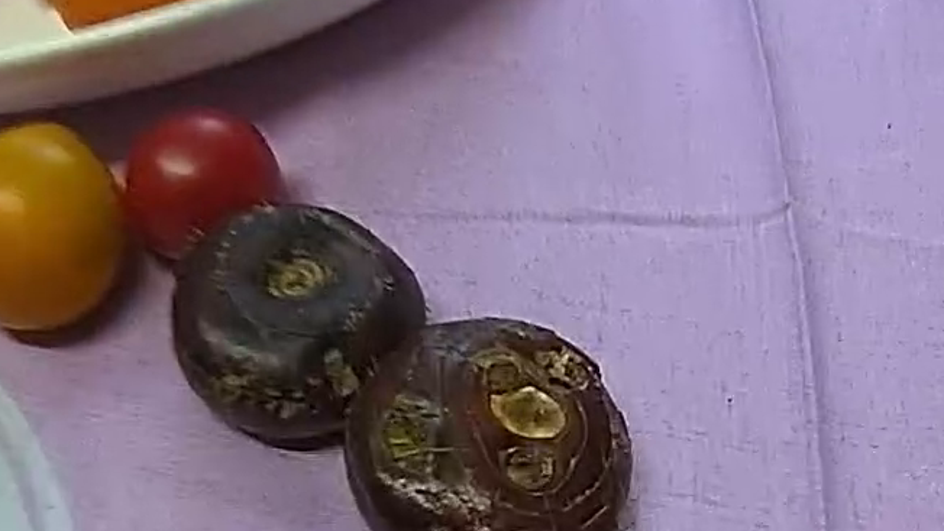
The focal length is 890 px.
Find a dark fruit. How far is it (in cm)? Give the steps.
Location: (484, 439)
Edges: (346, 457), (630, 457)
Apparent size = 630 − 346 = 284 px
Actual size ≈ 4.1 cm
Distance from the camera = focal length × actual size / apparent size = 890 × 4.1 / 284 = 12.8 cm
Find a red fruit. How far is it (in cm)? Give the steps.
Location: (203, 164)
Edges: (127, 213), (262, 136)
Apparent size = √((262 − 127)² + (213 − 136)²) = 155 px
Actual size ≈ 2.9 cm
Distance from the camera = focal length × actual size / apparent size = 890 × 2.9 / 155 = 16.7 cm
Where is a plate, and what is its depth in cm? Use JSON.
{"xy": [9, 60], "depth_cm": 15.4}
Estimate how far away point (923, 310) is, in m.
0.155
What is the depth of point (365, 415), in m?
0.125
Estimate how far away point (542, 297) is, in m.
0.163
